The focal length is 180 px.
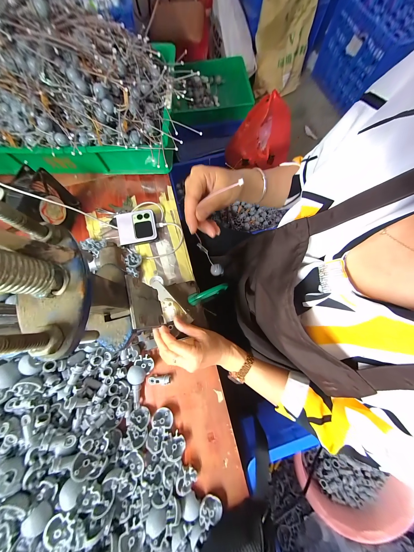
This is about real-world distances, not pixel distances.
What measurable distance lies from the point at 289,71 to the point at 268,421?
2.674 metres

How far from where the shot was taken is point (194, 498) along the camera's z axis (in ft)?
1.006

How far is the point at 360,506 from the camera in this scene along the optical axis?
18.63 inches

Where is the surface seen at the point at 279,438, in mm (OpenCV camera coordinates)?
(151, 336, 368)

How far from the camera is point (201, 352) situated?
274mm

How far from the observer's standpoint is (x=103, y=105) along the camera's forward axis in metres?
0.406

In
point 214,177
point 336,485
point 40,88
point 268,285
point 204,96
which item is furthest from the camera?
point 204,96

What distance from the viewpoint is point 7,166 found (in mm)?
486

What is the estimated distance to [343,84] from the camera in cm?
172.5

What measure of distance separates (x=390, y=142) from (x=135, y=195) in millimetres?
489

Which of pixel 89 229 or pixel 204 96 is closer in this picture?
pixel 89 229

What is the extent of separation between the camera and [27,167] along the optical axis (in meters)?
0.364

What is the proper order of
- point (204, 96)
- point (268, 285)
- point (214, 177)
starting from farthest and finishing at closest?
point (204, 96), point (268, 285), point (214, 177)

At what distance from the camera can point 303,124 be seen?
1.862 meters

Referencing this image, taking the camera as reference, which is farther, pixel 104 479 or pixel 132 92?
pixel 132 92

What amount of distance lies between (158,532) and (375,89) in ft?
2.163

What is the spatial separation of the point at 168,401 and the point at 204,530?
18.8 cm

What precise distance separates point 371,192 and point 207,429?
0.441 metres

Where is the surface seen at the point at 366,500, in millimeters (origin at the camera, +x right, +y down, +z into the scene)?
(431, 608, 481)

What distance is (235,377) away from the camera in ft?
1.022

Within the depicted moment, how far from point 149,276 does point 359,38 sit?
2.795m

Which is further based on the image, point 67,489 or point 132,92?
point 132,92

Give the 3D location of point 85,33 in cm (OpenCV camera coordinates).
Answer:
(-27.9, -55.7, 40.8)
